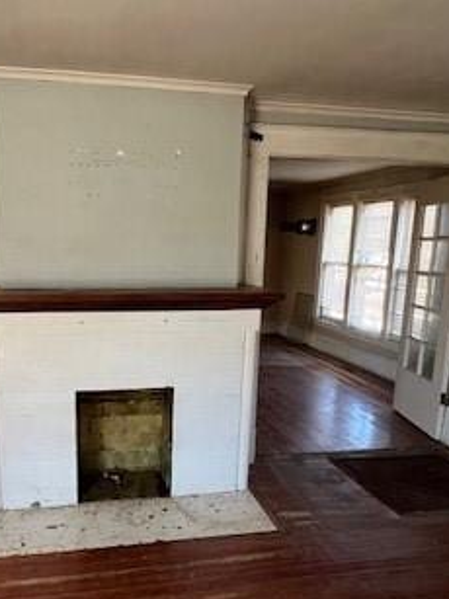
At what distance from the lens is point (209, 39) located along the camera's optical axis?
227cm

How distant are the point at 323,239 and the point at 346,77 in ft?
14.5

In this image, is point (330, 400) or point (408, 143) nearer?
point (408, 143)

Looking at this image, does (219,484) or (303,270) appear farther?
(303,270)

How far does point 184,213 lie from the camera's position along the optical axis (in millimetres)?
2880

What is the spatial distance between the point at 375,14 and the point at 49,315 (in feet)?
6.39

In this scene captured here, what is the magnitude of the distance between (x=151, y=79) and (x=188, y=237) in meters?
0.88

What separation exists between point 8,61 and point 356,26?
1609mm

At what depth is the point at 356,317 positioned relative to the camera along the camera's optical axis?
6.48 metres

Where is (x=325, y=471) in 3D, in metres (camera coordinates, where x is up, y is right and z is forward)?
(-1.20, 0.65, 3.40)

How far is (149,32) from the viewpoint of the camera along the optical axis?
2.15m

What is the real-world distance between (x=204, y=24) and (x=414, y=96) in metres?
1.69

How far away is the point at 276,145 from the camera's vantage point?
3.24m

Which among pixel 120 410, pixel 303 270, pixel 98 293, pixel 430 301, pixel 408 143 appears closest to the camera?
pixel 98 293

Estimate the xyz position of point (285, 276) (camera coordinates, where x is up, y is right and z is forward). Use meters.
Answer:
(0.32, 0.88, 8.10)

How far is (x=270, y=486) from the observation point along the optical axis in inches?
122

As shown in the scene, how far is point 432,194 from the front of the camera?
446cm

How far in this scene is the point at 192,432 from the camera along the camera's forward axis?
285 cm

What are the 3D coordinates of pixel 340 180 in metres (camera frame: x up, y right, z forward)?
(1.48, 1.38, 6.76)

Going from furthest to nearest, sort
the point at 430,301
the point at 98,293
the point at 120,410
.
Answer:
the point at 430,301 > the point at 120,410 > the point at 98,293

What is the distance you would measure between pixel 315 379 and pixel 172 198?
11.4ft

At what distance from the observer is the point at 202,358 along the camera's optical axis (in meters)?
2.83

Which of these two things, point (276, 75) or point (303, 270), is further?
point (303, 270)
